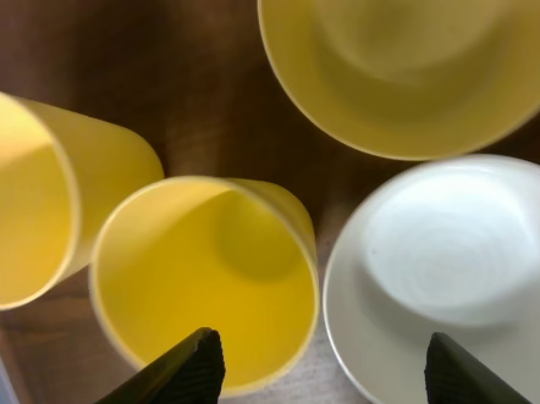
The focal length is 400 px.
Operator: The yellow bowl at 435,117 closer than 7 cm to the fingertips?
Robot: No.
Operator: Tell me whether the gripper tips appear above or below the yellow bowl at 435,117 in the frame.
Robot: Below.
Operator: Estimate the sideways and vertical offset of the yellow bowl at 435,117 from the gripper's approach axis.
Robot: Right 5.3 cm; up 3.7 cm.
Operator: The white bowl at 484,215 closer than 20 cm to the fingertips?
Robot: Yes.
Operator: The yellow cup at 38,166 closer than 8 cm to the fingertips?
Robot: No.
